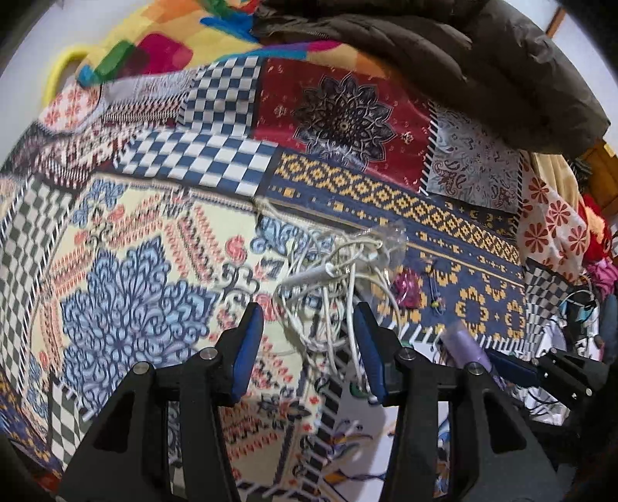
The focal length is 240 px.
### Tell me the distance from the viewpoint to the spot at <167, 384>.
About 6.1 cm.

### Which one is more distant from the lens: the spot at <196, 363> or the spot at <191, 281>?
The spot at <191, 281>.

### Check: the spot at <453, 124> nearer than 39 cm to camera?
Yes.

### 20 cm: is the spot at <222, 178> farther than that from the camera?
No.

### i need the depth for the spot at <321, 428>
About 10.3 cm.

### What's the distance from my viewpoint to the spot at <455, 113>?
About 20.7 cm.

